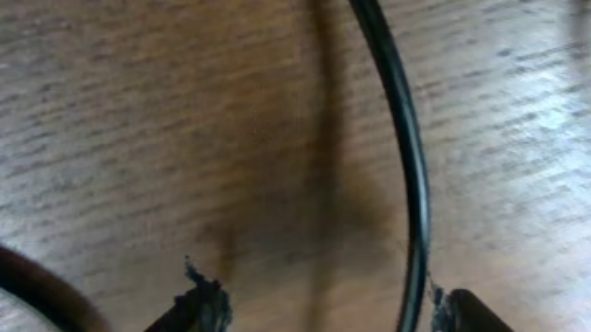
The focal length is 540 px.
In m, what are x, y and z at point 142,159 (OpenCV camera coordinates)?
(-0.025, -0.001, 0.092)

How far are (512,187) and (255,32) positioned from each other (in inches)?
2.33

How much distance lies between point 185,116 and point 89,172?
0.02m

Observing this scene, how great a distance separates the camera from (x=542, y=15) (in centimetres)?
8.6

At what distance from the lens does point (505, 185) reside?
4.07 inches

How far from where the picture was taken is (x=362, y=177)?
3.88 inches

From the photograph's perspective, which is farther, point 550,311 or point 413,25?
point 550,311

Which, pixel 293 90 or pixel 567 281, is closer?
pixel 293 90

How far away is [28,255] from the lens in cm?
9.9

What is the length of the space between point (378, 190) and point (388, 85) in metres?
0.02

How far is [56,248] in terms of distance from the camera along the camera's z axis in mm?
99

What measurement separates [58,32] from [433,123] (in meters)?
0.06

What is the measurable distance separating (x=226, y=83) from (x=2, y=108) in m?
0.03

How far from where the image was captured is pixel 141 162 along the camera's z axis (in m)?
0.09

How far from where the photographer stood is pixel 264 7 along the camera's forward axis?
81mm

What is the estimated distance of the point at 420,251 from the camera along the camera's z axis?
10.4 cm

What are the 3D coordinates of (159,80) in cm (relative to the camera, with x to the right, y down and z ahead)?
(-2.1, -1.4, 8.5)

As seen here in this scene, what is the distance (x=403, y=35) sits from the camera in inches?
3.35

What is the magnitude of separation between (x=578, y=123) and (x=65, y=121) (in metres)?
0.09

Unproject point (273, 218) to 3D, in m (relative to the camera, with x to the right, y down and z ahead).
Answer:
(-0.004, 0.010, 0.101)

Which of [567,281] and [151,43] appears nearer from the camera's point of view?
[151,43]
